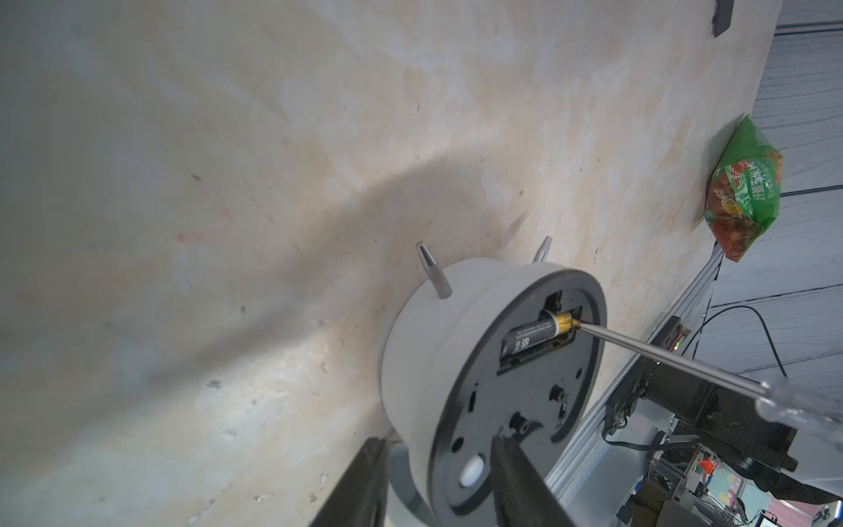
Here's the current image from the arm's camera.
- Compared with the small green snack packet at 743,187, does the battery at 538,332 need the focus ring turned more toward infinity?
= no
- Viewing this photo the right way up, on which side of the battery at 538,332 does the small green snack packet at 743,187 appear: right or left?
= right
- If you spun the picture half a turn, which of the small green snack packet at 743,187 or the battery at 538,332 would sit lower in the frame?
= the small green snack packet
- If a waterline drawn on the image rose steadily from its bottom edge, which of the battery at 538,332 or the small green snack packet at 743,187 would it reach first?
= the battery
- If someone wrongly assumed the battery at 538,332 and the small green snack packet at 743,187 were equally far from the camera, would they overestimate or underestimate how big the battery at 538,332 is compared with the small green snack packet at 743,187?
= overestimate
